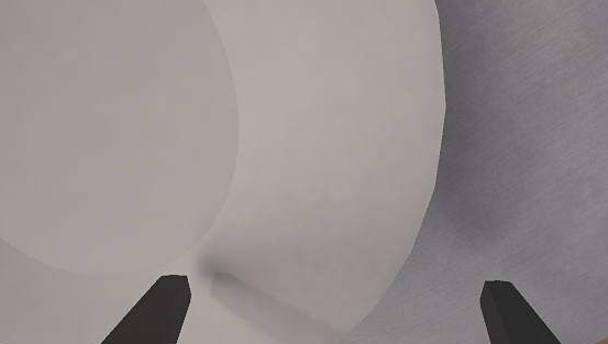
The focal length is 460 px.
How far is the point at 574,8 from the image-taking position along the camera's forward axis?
7.9 centimetres

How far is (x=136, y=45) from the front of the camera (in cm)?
8.9

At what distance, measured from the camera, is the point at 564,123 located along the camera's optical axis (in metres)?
0.09

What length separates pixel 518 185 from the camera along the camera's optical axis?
0.10 metres

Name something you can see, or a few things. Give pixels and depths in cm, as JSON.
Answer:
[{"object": "plate", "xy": [151, 126], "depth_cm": 9.9}]

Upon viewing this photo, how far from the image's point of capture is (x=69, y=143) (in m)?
0.10

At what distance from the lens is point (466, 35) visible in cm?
8.5

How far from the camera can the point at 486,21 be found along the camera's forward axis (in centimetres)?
8.3

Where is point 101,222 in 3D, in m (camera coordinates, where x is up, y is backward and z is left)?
(-0.013, -0.114, 0.054)

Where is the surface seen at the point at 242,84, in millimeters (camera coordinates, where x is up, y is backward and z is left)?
(18, -91, 12)

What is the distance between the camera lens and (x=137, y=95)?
0.10 m
